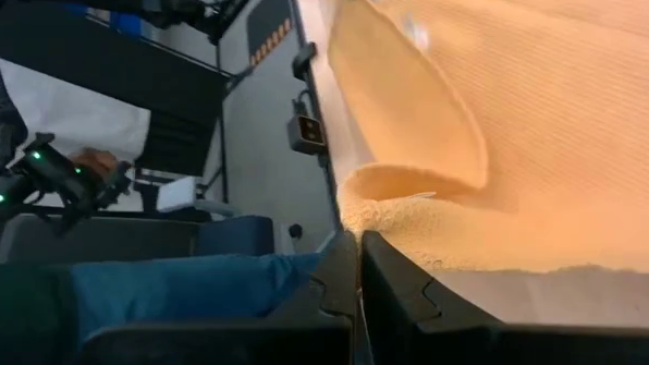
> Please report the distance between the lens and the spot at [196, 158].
approx. 255.5 centimeters
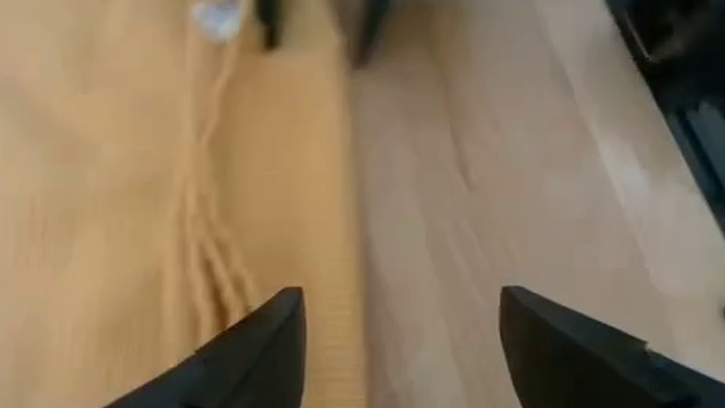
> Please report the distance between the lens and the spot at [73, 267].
approx. 18.8 centimeters
